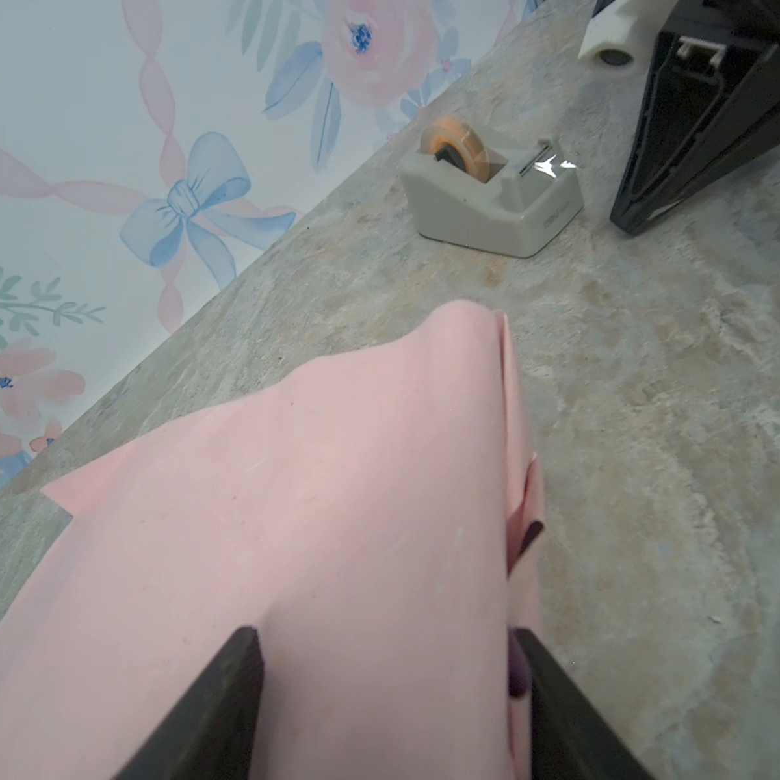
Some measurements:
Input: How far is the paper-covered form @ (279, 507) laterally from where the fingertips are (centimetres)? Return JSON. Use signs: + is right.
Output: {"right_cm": -2.9}
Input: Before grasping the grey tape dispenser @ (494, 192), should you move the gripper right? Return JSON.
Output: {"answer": true}
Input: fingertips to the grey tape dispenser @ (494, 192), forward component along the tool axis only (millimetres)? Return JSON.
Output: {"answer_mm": 217}
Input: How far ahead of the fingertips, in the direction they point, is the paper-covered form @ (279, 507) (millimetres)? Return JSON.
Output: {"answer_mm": 29}
